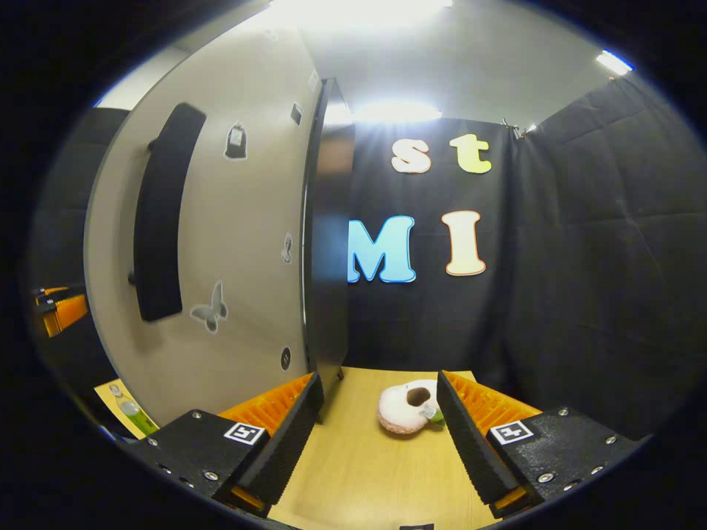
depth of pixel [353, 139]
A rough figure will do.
About 25 in from the camera.
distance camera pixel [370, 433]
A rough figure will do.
About 17 in.
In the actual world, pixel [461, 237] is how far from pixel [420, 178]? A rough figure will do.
Close to 14 in.
